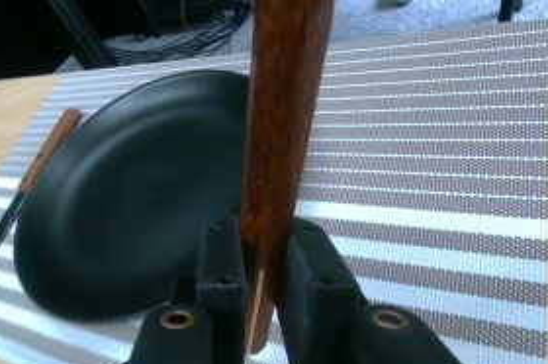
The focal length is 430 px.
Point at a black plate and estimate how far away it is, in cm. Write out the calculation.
Location: (137, 182)
Edge pixels: (49, 309), (230, 73)
Span in the image = √((230 − 49)² + (309 − 73)²) = 297 px
Physical span ≈ 20.9 cm
Distance from the camera = focal length × physical span / span in the image = 430 × 20.9 / 297 = 30.3 cm
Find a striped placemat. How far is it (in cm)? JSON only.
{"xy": [425, 184], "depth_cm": 23.5}
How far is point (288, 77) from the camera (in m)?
0.067
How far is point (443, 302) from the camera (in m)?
0.199
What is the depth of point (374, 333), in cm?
6.6
